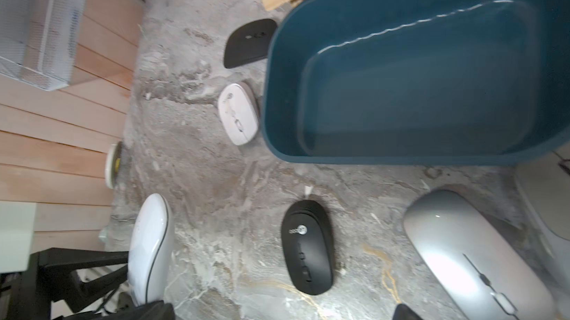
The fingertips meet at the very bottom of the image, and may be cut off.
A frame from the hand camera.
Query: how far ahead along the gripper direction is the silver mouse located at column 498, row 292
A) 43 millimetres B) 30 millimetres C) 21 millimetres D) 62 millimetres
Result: D
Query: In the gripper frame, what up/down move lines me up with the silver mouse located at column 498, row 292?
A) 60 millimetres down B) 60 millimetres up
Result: A
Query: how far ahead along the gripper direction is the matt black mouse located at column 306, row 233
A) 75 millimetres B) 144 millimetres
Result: B
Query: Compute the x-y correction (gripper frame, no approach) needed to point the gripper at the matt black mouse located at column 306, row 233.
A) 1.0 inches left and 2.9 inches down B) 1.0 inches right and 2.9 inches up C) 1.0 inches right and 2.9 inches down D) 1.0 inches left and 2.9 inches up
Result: C
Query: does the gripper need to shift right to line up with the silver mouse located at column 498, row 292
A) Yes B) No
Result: A
